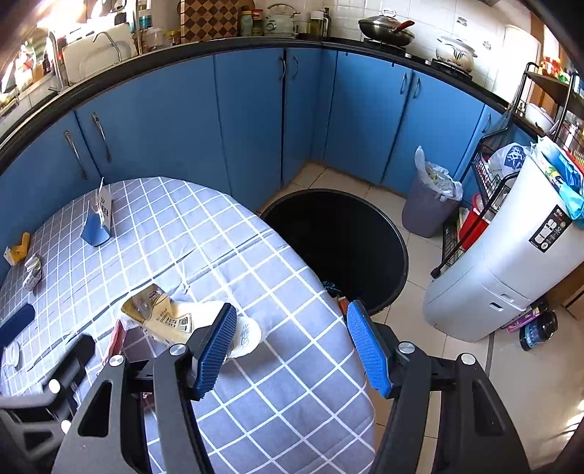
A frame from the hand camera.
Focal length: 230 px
- how far away is pixel (x=452, y=286) from the camera in this shot
- Around 65.2 cm.
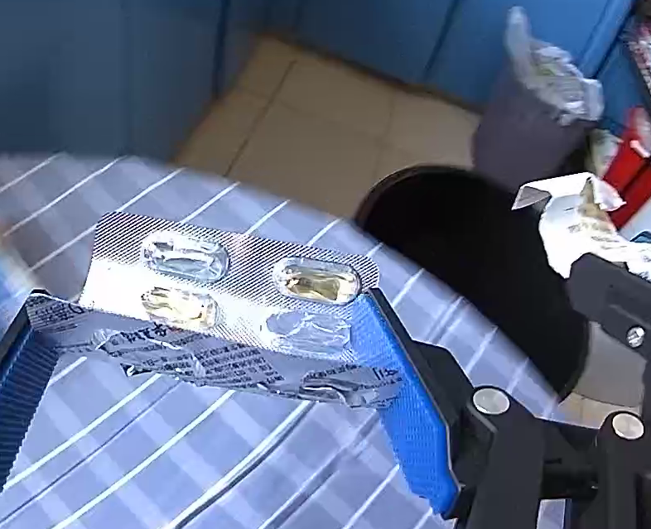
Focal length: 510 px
- how far away is pixel (x=53, y=40) from the camera in this shot
- Around 43.7 cm.
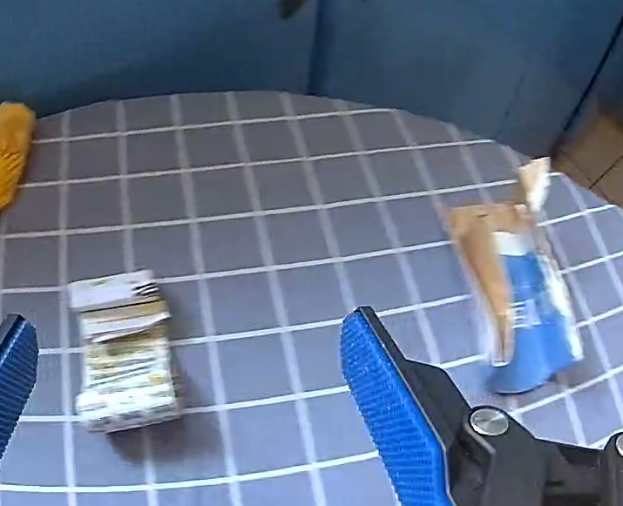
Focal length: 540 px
- how far away is pixel (x=598, y=131) from the camera in this shot
- Around 121.9 cm.
